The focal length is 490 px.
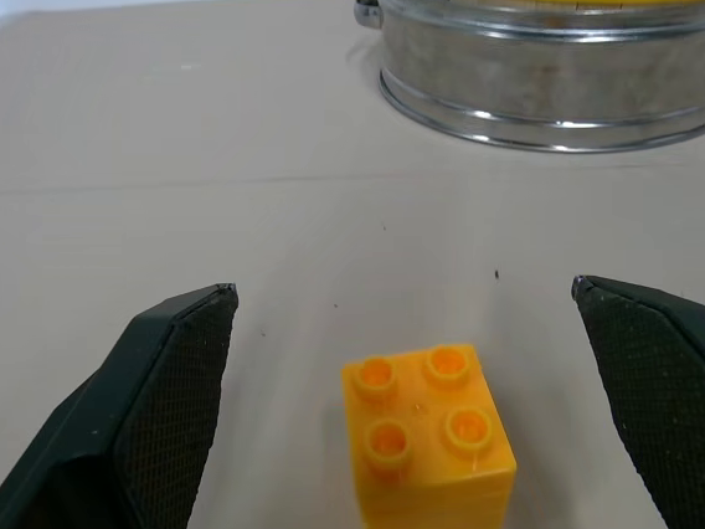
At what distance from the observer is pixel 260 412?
0.478 ft

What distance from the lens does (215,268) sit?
0.662 ft

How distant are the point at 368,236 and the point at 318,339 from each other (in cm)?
6.0

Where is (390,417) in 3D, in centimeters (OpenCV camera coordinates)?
(0.8, 3.3, 10.6)

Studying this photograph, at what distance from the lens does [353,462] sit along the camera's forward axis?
0.330 ft

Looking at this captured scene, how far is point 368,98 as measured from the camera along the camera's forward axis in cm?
32.2

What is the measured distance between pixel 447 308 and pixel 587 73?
133 millimetres

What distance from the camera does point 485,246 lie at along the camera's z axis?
0.654 feet

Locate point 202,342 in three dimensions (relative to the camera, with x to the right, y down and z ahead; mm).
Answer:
(-25, 13, 83)

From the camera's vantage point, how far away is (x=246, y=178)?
0.845 ft

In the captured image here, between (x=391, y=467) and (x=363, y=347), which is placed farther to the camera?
(x=363, y=347)

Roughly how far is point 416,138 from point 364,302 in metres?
0.134

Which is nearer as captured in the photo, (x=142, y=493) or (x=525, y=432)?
(x=142, y=493)

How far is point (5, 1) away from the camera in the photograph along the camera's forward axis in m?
0.558

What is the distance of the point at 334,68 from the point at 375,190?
167 millimetres

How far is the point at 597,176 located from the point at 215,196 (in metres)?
0.186

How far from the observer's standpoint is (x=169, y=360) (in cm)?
7.0

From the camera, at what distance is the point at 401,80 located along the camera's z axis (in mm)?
279

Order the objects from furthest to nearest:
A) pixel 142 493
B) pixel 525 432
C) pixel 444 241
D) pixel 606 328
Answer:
pixel 444 241
pixel 525 432
pixel 606 328
pixel 142 493

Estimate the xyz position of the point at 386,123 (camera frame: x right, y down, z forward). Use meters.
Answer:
(0.020, -0.084, 0.295)

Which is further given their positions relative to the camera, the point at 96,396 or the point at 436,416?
the point at 436,416

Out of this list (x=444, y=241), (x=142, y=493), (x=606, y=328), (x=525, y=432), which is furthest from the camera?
(x=444, y=241)

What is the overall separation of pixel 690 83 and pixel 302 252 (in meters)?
0.194
